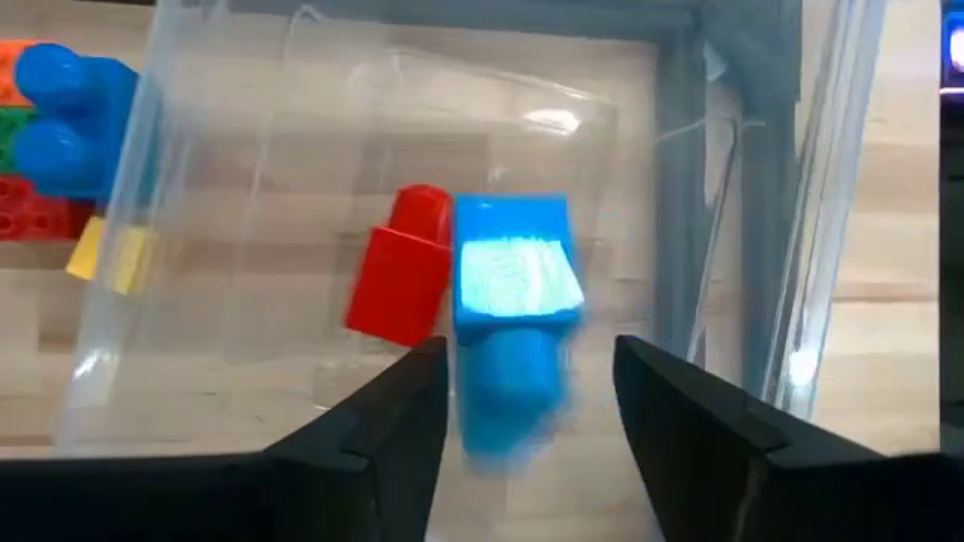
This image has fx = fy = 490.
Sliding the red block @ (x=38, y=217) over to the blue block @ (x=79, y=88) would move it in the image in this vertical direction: up.
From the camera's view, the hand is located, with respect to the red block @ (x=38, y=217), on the right.
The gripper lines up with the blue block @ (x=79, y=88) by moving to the left.
